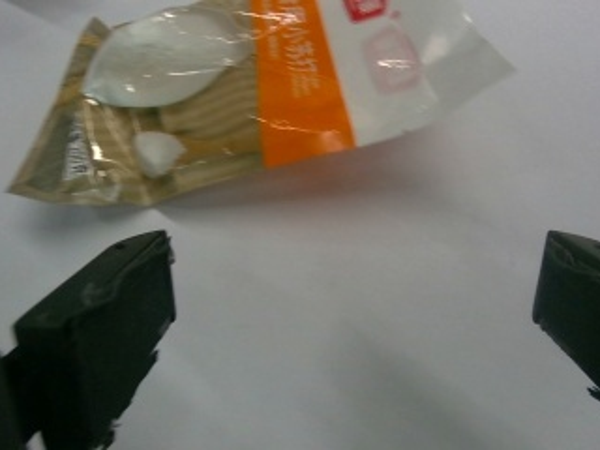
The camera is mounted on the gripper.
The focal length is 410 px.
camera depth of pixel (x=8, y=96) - 9.7 in.
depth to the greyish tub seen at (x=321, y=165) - Can't see any greyish tub.
